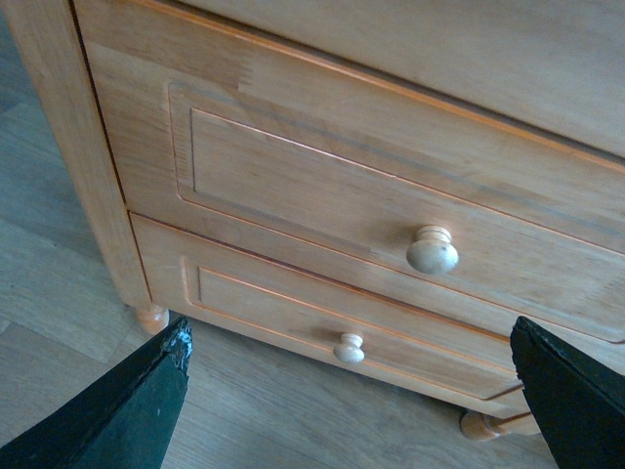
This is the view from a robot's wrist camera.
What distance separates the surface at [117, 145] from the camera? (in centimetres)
21 cm

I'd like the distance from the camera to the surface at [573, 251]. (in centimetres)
19 cm

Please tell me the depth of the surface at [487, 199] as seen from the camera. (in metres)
0.18 m

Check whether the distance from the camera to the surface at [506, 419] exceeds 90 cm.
No

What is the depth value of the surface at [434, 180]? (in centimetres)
18 cm

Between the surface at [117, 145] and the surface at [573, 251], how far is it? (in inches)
10 in

